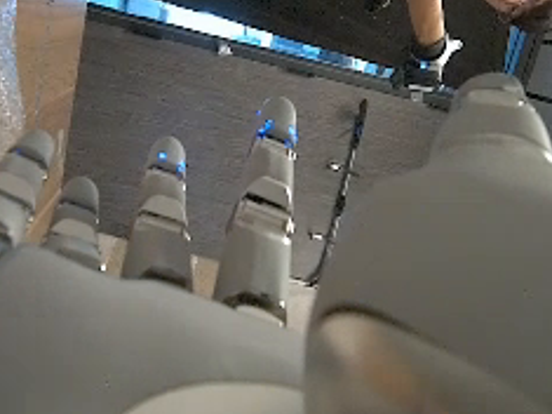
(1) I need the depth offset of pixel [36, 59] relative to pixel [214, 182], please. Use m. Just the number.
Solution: -1.57
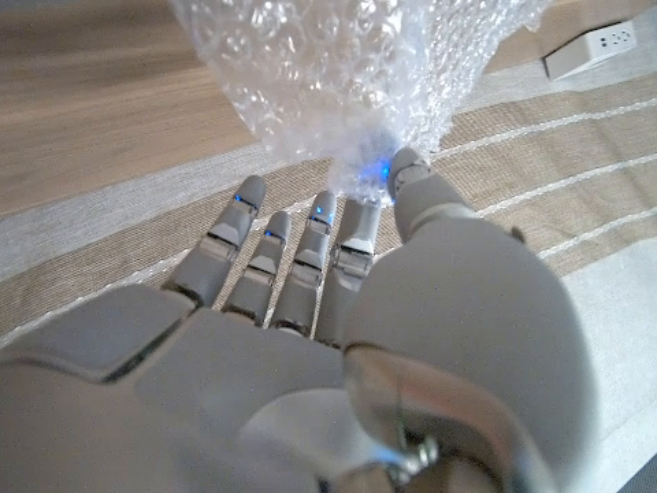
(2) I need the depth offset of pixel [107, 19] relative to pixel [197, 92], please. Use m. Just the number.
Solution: -0.09
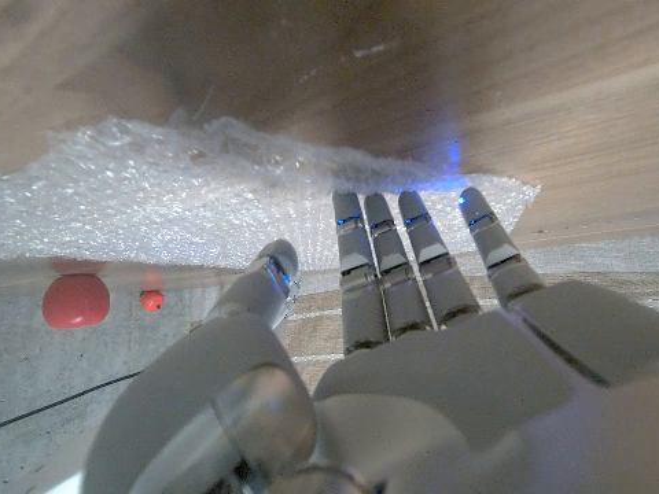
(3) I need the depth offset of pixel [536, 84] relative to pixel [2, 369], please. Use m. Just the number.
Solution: -0.64
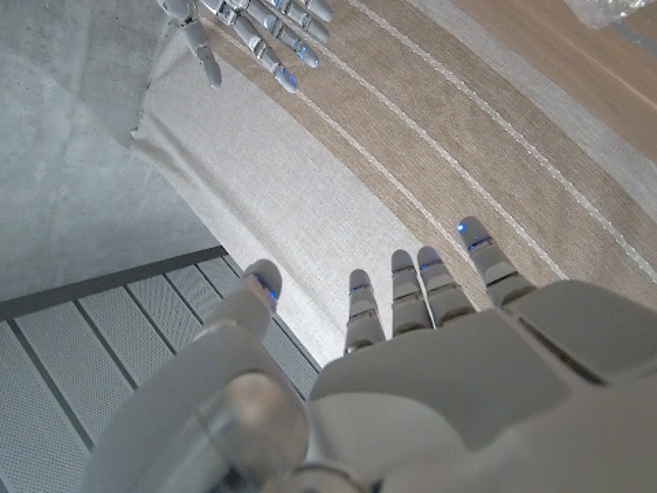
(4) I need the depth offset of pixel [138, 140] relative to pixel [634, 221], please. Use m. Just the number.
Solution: 0.62
